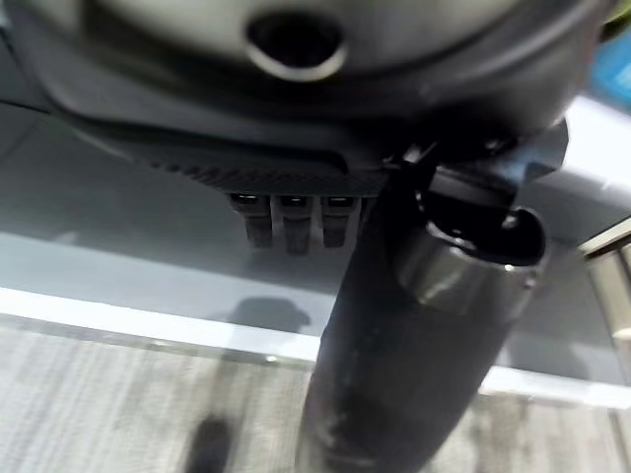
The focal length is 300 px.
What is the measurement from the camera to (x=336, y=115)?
5.1cm

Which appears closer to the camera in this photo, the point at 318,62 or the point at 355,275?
the point at 318,62

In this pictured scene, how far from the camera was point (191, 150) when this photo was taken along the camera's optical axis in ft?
0.208

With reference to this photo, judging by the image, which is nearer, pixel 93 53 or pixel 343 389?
pixel 93 53

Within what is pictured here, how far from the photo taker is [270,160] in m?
0.061

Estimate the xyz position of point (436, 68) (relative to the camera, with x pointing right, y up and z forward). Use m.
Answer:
(0.016, 0.027, 0.046)

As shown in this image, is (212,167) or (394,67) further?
(212,167)

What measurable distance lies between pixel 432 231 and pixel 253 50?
0.138ft

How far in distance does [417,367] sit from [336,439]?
44 mm

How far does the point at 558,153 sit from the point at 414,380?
0.062 meters

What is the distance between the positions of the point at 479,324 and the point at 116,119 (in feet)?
0.265

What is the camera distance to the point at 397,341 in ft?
0.207

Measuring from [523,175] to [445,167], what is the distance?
0.018 metres

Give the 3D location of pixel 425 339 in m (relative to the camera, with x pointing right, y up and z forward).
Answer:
(0.019, -0.019, 0.061)

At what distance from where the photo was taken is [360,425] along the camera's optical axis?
8.2 cm

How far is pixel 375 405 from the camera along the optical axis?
76 millimetres

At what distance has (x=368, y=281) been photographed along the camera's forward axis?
0.213 ft

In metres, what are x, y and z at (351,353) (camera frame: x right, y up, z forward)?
(0.005, -0.026, 0.073)

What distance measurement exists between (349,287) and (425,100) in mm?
43

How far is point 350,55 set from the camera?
0.049 m

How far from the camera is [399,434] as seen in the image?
8.1 cm
